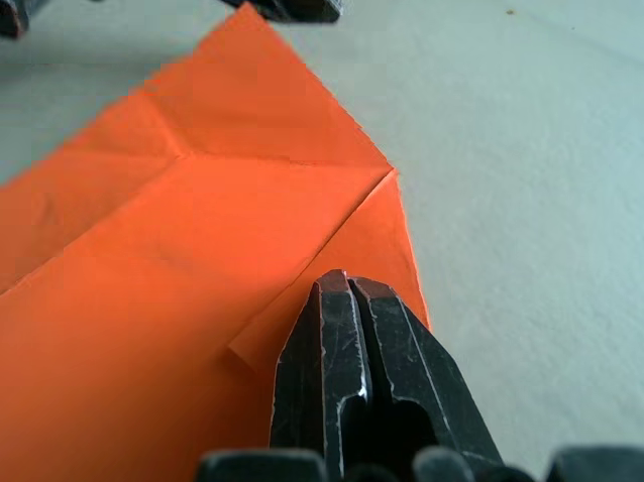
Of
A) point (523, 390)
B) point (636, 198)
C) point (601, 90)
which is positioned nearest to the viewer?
point (523, 390)

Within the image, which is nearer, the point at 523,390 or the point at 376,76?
the point at 523,390

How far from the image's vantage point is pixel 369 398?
0.199 feet

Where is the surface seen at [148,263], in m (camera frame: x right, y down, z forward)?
(-0.048, 0.006, 0.110)

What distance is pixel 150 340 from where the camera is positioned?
98mm

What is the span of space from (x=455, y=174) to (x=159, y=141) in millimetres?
100

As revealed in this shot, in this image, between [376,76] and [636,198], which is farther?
[376,76]

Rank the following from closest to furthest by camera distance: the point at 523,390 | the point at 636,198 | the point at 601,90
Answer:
the point at 523,390, the point at 636,198, the point at 601,90

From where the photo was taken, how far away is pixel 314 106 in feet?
0.467

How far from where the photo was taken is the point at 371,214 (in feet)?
0.394

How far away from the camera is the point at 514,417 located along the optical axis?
0.094 meters

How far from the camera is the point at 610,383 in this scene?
9.9 cm

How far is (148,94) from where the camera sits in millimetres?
141

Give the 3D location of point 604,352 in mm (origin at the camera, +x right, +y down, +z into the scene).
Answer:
(74, 29, 103)

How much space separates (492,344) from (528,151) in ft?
0.242

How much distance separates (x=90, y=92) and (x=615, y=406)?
0.657 feet

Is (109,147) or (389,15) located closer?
(109,147)

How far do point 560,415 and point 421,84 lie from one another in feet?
0.399

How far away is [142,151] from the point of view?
130 mm

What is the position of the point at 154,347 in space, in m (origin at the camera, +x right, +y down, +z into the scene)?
(-0.041, 0.026, 0.097)

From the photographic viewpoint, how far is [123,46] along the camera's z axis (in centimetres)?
16.6

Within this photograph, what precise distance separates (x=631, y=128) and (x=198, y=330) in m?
0.165

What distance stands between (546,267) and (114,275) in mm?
123
